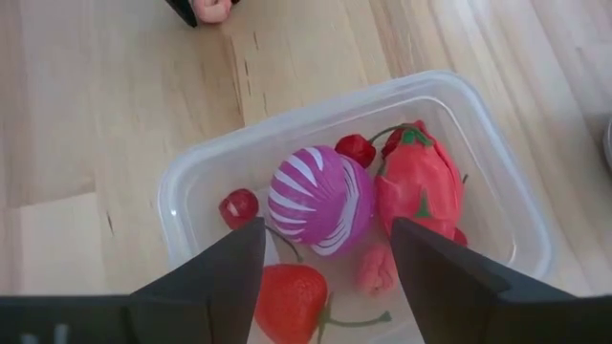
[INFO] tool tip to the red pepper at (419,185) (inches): 2.7
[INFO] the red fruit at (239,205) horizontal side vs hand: left
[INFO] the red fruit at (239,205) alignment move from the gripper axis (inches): left by 1.8; down by 0.8
